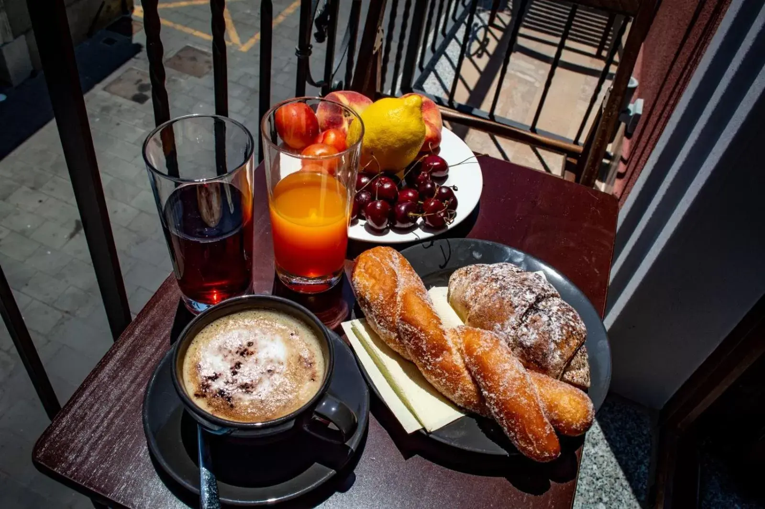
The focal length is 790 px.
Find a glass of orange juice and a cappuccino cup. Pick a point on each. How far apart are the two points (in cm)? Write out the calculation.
Glass of orange juice: pixel (309, 189), depth ≈ 61.5 cm
Cappuccino cup: pixel (260, 370), depth ≈ 50.6 cm
Offset across the image ≈ 12.8 cm
Depth offset = 61.5 - 50.6 = 10.9 cm
Distance = √(offset across the image² + depth offset²) = √(12.8² + 10.9²) = 16.8 cm
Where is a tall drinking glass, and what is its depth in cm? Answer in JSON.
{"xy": [204, 203], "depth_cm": 57.5}
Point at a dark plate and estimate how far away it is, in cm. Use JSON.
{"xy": [242, 455], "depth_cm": 51.5}
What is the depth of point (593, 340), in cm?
61.5
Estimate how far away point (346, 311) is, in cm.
63.2
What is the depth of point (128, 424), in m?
0.540
